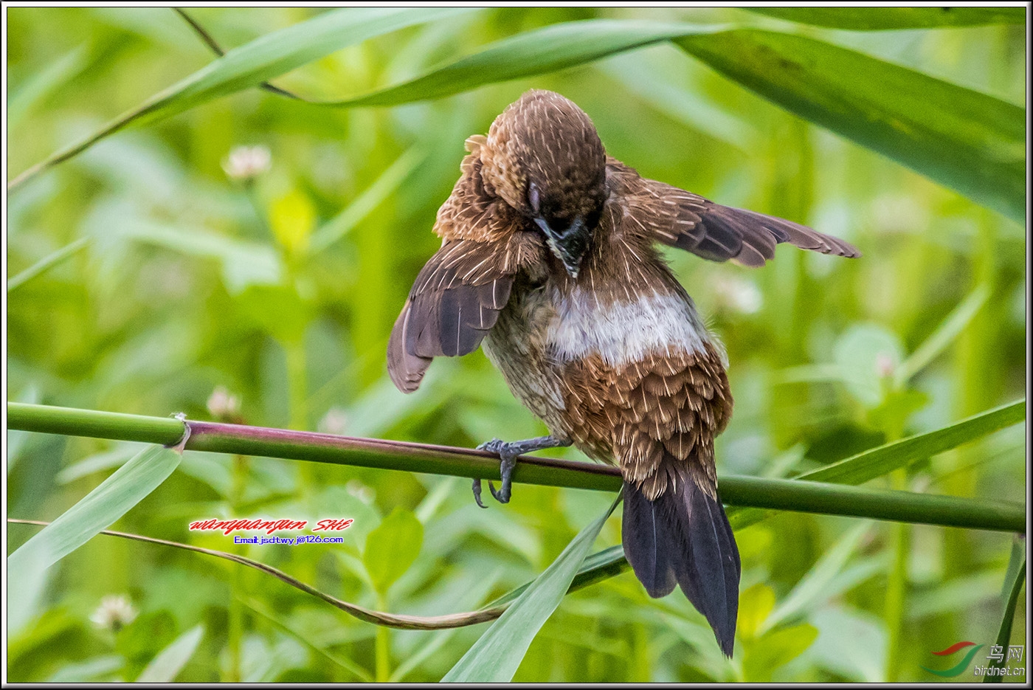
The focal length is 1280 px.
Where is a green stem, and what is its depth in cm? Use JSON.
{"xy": [521, 474], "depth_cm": 21.9}
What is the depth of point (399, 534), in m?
0.24
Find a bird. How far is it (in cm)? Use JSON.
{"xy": [594, 330], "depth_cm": 23.7}
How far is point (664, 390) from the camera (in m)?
0.23
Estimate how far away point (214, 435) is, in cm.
20.7
